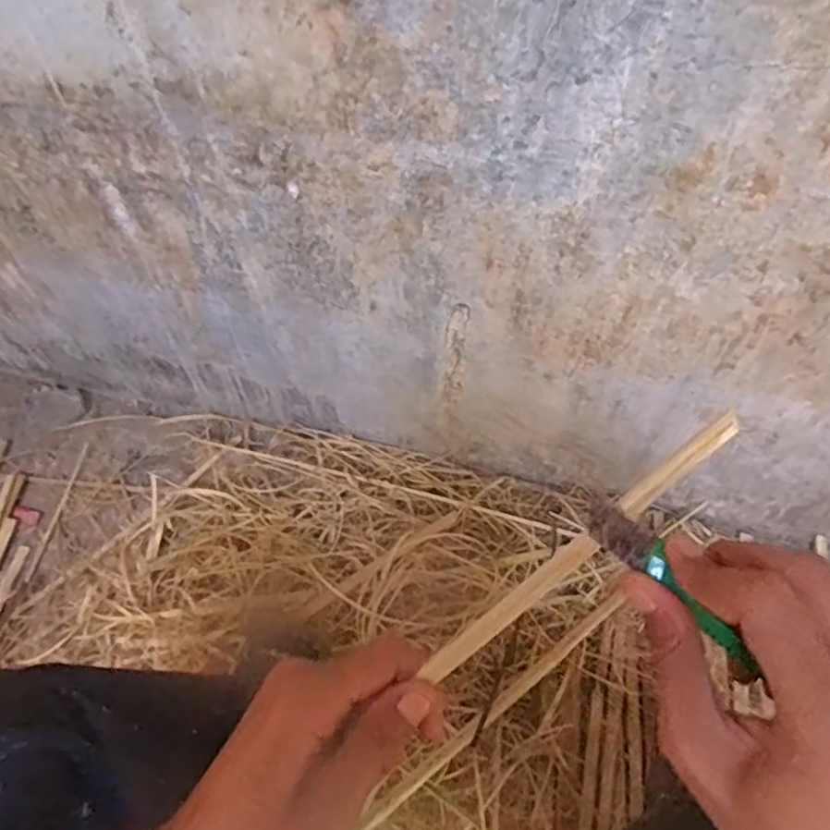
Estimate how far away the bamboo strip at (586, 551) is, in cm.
27.6
